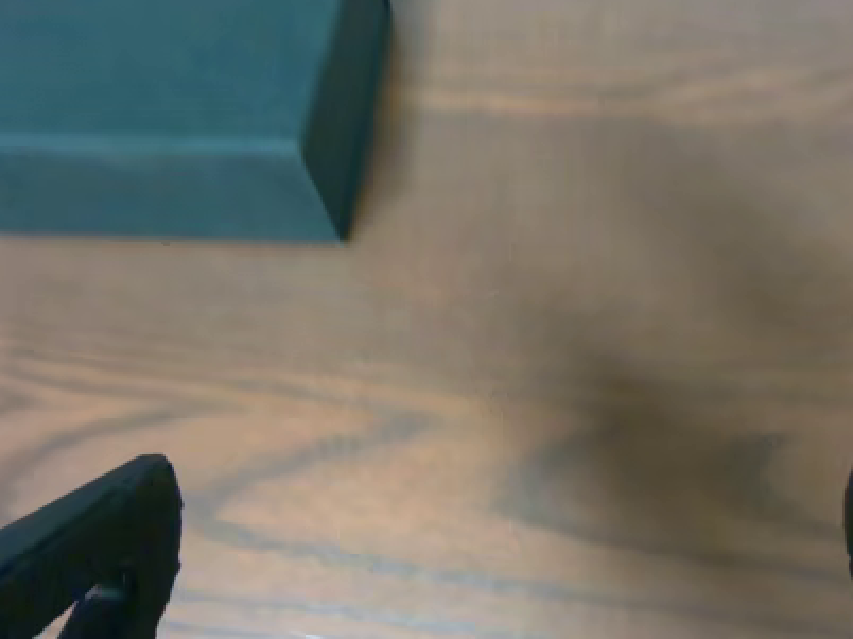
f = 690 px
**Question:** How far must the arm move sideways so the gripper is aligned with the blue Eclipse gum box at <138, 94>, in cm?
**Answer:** Approximately 16.4 centimetres to the left.

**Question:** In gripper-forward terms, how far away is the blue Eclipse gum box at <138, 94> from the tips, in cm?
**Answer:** Around 23.5 centimetres forward.

